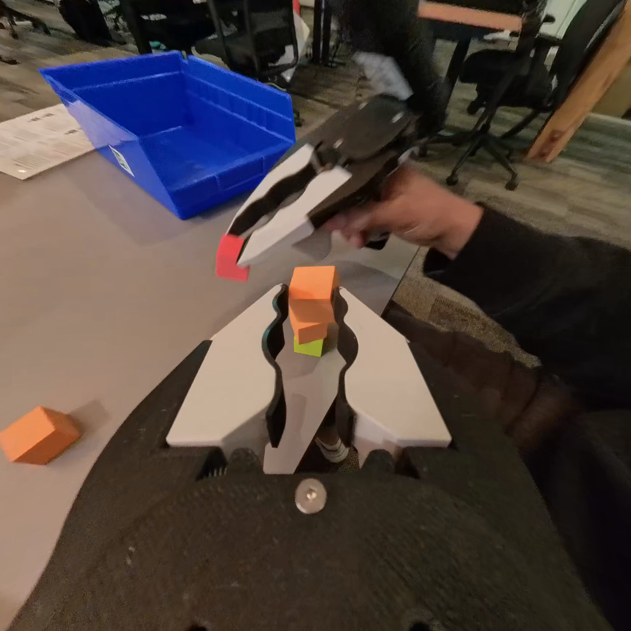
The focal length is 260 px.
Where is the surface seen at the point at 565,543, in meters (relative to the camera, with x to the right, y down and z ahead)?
(0.152, 0.139, 0.162)

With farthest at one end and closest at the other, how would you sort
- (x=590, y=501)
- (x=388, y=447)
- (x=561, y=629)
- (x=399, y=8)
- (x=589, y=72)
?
(x=589, y=72), (x=590, y=501), (x=399, y=8), (x=388, y=447), (x=561, y=629)

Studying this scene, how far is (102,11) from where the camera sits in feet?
11.35

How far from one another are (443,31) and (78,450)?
5.302 feet

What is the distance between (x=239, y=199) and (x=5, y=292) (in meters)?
0.28

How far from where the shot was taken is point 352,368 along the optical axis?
8.3 centimetres

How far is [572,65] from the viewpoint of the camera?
1.25 metres

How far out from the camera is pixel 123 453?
0.06 metres

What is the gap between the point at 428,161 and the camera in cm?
190.7

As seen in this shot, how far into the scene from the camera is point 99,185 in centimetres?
38.9

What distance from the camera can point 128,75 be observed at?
424 millimetres

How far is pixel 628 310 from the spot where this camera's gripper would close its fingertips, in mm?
240

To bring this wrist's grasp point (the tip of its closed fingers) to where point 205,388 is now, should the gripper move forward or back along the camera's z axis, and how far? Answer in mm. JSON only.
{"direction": "back", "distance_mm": 76}

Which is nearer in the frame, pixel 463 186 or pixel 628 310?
pixel 628 310

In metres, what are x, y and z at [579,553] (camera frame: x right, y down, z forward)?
(0.154, 0.138, 0.154)

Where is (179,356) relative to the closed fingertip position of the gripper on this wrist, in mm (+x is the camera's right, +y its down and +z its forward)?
(-124, 52, 88)

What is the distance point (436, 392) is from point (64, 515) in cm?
24.4

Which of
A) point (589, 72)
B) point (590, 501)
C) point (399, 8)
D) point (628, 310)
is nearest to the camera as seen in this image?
point (399, 8)

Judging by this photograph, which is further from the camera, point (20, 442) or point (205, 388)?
point (20, 442)

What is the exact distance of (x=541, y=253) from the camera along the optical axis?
8.35 inches

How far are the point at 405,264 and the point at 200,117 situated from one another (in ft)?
1.59

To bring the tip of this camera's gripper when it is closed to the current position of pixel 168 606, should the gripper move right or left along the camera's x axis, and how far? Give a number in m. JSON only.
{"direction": "left", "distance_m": 0.021}

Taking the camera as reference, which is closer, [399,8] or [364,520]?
[364,520]

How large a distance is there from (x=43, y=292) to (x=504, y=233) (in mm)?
439

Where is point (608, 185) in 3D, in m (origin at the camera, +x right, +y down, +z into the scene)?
(2.049, -0.908, 1.853)

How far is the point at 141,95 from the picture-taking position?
44.7 centimetres

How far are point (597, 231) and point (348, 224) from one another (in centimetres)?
211.6
